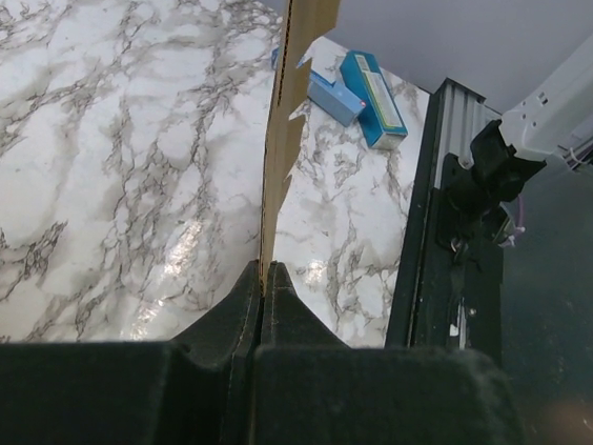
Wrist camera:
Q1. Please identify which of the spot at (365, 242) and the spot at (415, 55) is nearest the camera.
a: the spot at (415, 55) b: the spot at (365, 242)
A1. b

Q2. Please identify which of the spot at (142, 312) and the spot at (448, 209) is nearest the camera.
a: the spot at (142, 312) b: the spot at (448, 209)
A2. a

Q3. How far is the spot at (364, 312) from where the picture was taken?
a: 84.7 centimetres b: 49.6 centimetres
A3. b

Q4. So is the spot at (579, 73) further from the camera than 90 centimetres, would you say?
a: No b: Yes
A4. a

